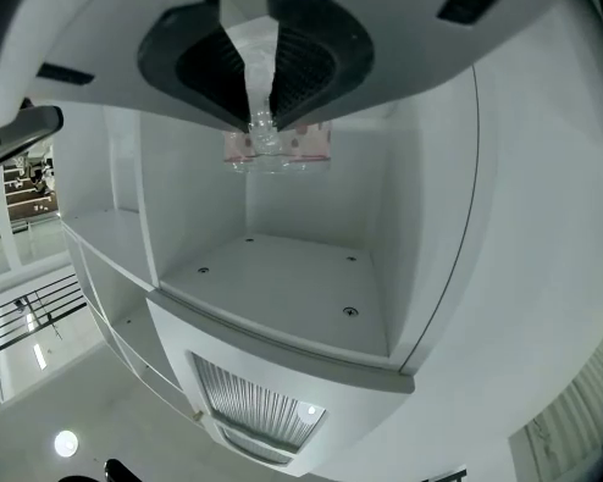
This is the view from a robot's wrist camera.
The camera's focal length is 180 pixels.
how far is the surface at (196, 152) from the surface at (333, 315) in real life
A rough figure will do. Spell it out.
Twenty-six centimetres.
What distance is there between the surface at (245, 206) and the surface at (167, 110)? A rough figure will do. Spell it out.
Thirty-two centimetres.
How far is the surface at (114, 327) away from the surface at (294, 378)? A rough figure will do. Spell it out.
Sixty-five centimetres.
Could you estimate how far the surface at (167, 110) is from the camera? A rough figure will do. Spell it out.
Six centimetres.
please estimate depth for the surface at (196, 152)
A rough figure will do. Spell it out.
Twenty centimetres.
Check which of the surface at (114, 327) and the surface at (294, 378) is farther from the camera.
The surface at (114, 327).
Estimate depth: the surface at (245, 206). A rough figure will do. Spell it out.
Thirty-seven centimetres.
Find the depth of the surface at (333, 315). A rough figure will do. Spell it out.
Eighteen centimetres.
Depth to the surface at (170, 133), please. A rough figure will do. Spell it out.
Sixteen centimetres.
